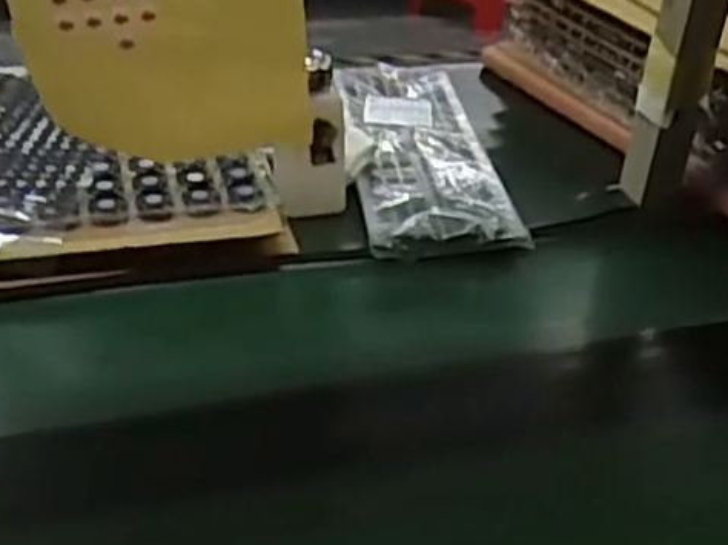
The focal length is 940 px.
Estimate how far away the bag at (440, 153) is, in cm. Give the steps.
Endpoints: (334, 72), (532, 245)
Physical size: about 26.0 cm
Size in pixels = sqrt((532 - 334)^2 + (245 - 72)^2) = 263 px
Depth = focal length * physical size / size in pixels = 940 * 26.0 / 263 = 92.9 cm
